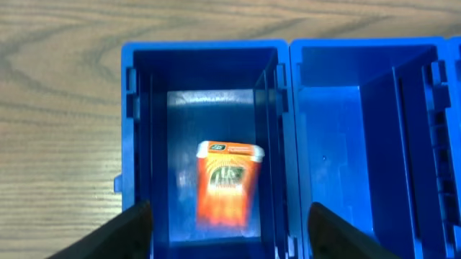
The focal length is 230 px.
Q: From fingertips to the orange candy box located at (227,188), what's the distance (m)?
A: approx. 0.067 m
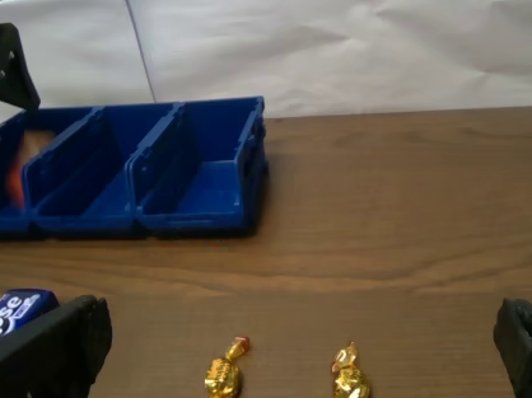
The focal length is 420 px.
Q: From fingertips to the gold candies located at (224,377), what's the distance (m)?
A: approx. 0.191 m
